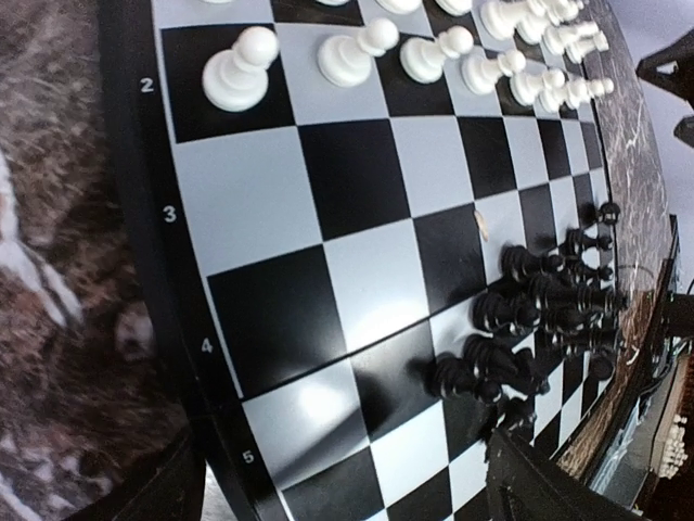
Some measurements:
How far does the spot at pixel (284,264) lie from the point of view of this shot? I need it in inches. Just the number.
3.6

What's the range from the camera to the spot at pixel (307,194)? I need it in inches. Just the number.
3.7

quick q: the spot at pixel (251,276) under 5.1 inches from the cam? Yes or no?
Yes.

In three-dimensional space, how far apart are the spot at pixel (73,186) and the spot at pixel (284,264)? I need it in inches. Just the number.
2.4

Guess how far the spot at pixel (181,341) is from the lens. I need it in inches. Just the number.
3.1

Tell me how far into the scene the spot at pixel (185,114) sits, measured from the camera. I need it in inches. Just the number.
3.1

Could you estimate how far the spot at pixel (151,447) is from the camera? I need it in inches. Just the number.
3.5

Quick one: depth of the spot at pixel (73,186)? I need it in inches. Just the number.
3.1

